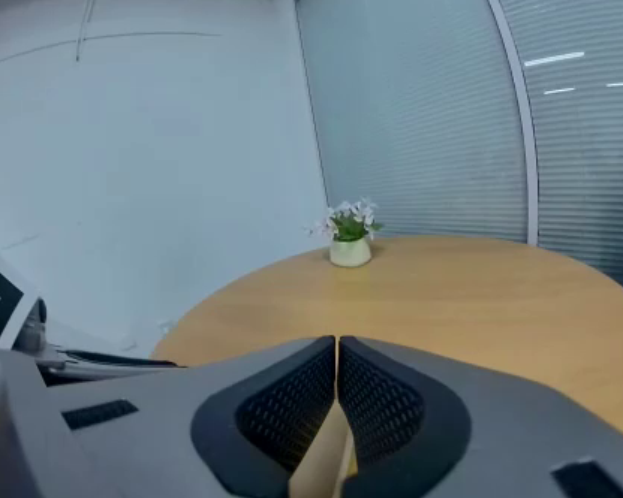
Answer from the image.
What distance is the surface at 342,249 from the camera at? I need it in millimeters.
About 648 mm

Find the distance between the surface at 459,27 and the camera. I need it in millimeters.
About 459 mm

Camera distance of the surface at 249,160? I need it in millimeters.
About 1254 mm

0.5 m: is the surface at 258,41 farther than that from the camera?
Yes

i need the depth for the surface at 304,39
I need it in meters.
About 1.053 m

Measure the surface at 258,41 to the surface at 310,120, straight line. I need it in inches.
About 28.5 in

